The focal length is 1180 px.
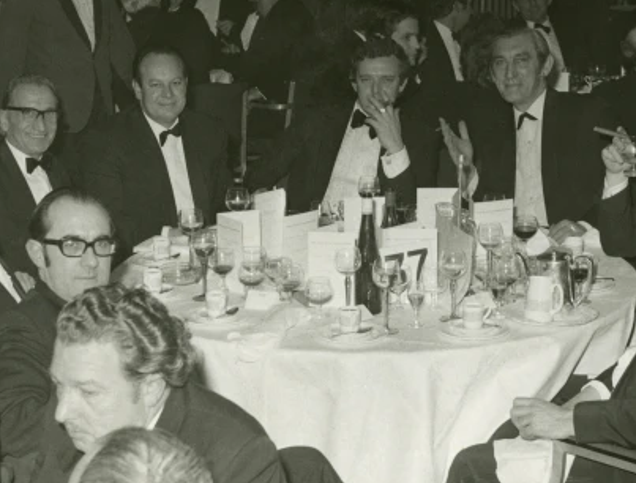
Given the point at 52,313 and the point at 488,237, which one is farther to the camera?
the point at 488,237

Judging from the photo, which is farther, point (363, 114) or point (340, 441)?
point (363, 114)

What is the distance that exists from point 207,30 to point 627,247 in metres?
4.24

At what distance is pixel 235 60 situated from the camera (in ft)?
29.9

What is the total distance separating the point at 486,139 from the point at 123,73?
241 cm

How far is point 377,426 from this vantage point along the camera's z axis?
3.45m

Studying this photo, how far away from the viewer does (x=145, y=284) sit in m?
4.04

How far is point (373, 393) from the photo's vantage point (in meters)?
3.42

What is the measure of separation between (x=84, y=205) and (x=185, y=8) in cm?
474

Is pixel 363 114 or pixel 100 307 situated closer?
pixel 100 307

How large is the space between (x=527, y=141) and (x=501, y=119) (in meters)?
0.16

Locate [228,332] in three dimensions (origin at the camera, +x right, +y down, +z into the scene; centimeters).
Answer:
(-27, 28, 357)

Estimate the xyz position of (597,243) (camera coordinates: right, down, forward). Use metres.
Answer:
(1.09, 0.01, 4.59)

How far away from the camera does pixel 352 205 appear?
4.16 meters

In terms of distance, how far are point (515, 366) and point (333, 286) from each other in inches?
25.1

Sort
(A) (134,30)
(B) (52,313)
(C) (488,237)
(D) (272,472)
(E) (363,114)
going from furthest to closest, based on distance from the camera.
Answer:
1. (A) (134,30)
2. (E) (363,114)
3. (C) (488,237)
4. (B) (52,313)
5. (D) (272,472)

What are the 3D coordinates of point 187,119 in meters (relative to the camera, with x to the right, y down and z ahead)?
(-0.60, -0.56, 5.42)

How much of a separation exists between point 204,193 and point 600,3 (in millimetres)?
6975

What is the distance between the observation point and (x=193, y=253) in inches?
164

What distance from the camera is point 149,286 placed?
13.1 ft

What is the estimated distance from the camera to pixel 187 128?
5.42 metres

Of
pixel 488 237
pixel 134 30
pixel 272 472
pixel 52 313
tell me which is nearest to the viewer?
pixel 272 472

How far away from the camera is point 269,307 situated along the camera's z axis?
382 cm
